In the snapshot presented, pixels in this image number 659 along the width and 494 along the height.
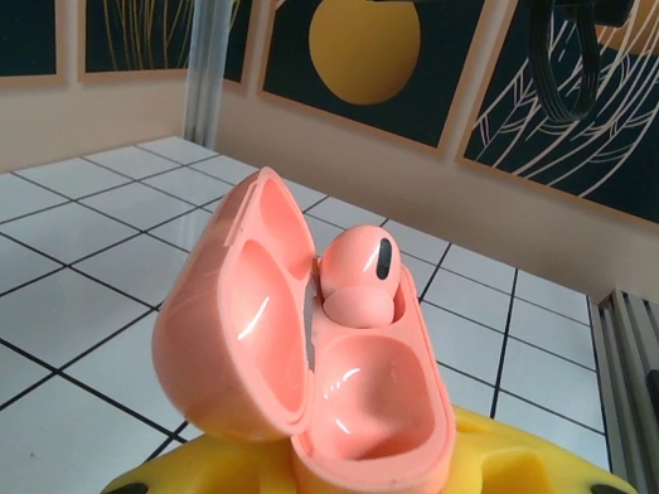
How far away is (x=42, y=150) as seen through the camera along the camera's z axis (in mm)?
638

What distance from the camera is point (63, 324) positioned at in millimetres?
401

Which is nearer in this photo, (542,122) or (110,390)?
(110,390)

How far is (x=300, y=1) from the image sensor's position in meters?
0.768

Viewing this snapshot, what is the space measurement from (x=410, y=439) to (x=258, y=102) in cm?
83.7

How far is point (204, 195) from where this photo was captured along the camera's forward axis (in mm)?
673

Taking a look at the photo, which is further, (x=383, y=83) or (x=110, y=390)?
(x=383, y=83)

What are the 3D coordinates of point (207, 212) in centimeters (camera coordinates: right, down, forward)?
(-15.3, -4.3, 63.3)

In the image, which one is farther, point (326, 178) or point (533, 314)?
point (326, 178)

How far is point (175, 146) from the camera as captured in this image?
32.07 inches

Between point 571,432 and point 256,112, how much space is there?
2.214ft

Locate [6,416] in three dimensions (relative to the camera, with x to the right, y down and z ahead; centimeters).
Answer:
(-20.2, 10.6, 31.8)

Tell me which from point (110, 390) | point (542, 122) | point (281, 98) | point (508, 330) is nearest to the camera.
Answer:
point (110, 390)

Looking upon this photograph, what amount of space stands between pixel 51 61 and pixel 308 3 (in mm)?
371

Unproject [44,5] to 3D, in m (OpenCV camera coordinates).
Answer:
(-0.320, -0.272, 0.572)

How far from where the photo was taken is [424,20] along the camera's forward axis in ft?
2.325

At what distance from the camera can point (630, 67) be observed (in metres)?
0.625

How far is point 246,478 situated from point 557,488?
4.1 cm

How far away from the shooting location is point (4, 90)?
22.26 inches

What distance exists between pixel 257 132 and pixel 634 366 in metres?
0.658

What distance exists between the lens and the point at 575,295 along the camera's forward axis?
2.180 feet

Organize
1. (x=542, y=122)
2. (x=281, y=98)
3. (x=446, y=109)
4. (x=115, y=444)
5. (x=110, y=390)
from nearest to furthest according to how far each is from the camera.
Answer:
(x=115, y=444), (x=110, y=390), (x=542, y=122), (x=446, y=109), (x=281, y=98)

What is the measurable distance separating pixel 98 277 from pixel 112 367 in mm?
121
